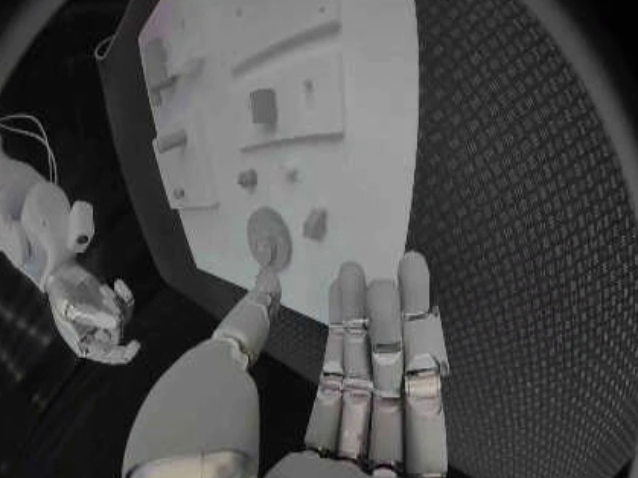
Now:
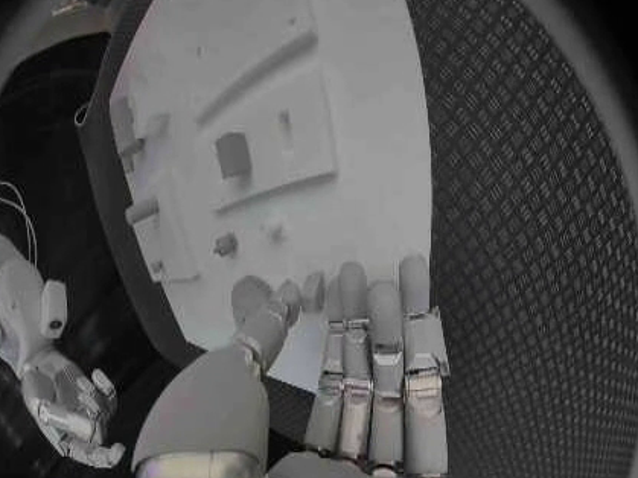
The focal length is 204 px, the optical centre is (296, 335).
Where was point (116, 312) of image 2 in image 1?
[123, 242]
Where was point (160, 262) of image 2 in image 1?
[182, 189]
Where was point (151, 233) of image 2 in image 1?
[176, 163]
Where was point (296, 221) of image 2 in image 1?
[309, 167]
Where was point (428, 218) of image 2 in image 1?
[413, 181]
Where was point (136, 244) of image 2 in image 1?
[155, 173]
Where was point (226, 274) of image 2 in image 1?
[244, 205]
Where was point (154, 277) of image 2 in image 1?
[172, 204]
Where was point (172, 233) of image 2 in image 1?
[197, 164]
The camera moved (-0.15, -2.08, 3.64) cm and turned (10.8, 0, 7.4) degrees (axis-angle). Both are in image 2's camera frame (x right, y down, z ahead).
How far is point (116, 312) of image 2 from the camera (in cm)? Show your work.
Match in image 1: (123, 242)
Lens distortion: too large to triangulate
Depth by eye ≈ 89.9 cm
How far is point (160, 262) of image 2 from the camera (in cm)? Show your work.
Match in image 1: (182, 189)
Lens distortion: too large to triangulate
Depth by eye ≈ 24.0 cm
